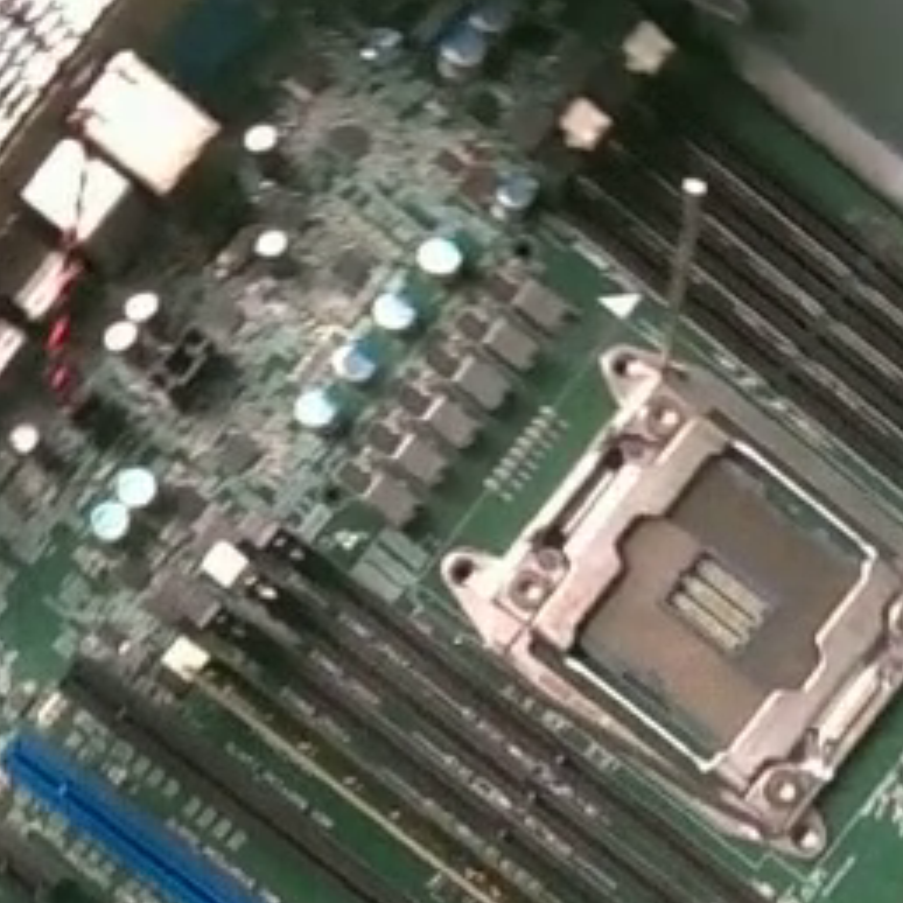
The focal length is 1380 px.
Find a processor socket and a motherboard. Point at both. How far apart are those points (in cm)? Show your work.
Processor socket: at (705, 593), depth ≈ 29.8 cm
Motherboard: at (526, 582), depth ≈ 29.5 cm
Offset in the image plane ≈ 3.9 cm
Depth offset = 29.8 - 29.5 = 0.3 cm
Distance = sqrt(offset in the image plane^2 + depth offset^2) = sqrt(3.9^2 + 0.3^2) = 3.9 cm
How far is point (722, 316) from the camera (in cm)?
29.4
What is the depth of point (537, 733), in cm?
29.5
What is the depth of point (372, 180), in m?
0.295
